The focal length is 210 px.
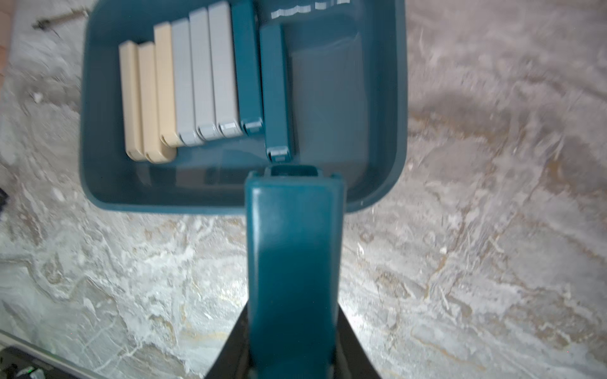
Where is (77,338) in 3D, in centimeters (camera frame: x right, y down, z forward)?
(-34.0, 22.6, 33.7)

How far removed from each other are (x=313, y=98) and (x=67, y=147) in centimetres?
42.5

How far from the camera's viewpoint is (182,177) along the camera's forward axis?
29.5cm

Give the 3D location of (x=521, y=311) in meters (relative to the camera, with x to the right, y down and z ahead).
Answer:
(0.215, 0.109, 0.199)

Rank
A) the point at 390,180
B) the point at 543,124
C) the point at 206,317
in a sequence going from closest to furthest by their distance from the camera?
the point at 390,180
the point at 543,124
the point at 206,317

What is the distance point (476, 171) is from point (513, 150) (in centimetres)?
3.6

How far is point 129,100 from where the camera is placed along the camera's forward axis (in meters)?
0.271

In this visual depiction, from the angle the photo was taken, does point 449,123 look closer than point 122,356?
Yes

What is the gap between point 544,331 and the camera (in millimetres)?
194

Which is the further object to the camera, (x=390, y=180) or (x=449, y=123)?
(x=449, y=123)

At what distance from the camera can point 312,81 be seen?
25.3 cm

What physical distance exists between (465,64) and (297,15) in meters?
0.189

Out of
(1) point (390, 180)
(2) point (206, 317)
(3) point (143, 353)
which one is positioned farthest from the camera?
(3) point (143, 353)

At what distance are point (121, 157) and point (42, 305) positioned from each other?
1.025 feet

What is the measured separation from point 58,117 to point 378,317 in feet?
1.887

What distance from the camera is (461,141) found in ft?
0.705

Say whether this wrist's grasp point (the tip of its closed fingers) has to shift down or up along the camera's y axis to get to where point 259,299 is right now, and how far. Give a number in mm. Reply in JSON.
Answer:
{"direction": "up", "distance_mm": 19}

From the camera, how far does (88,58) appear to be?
0.799 ft

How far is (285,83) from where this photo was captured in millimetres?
233

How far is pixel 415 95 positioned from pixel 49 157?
0.579 m

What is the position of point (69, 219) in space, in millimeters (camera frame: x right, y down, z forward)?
(-371, 50, 353)

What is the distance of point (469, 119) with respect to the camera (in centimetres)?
21.4

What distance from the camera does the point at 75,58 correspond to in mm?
366

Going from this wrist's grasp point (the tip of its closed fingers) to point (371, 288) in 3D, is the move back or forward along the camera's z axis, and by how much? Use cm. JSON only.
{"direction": "forward", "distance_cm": 13.8}

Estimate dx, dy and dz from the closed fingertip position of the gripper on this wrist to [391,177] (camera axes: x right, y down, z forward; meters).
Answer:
(0.076, -0.058, 0.068)

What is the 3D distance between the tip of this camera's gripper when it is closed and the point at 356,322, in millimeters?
181

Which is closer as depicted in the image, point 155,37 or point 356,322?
point 356,322
